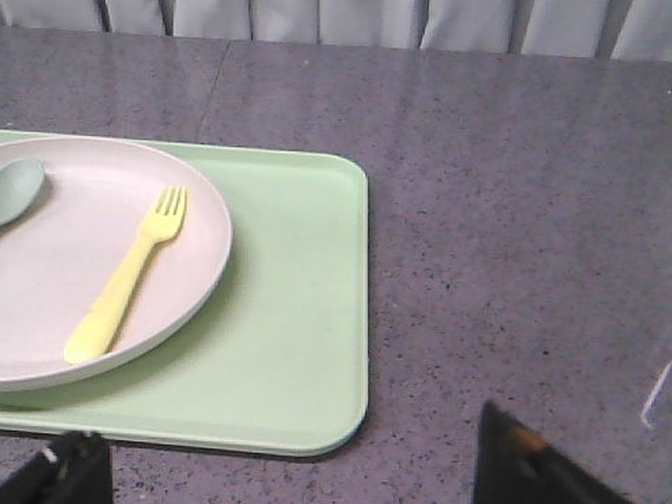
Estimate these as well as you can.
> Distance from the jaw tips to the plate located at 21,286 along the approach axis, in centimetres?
The approach-axis offset between the TCP and the plate located at 21,286 is 28.6 centimetres.
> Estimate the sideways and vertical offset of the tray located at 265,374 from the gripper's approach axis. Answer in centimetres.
In the gripper's own frame, pointing the fingers straight at the tray located at 265,374 calls for a shift of 0.9 centimetres to the left and 10.0 centimetres down.
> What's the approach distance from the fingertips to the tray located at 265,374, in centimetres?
In the pointing direction, the distance still to close between the jaws and the tray located at 265,374 is 22.6 centimetres.
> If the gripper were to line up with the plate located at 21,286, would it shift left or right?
To line up with the plate located at 21,286, the gripper must shift left.
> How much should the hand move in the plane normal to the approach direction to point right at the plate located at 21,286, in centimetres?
To line the gripper up with the plate located at 21,286 in its own frame, it should move 15.7 centimetres to the left and 7.3 centimetres down.
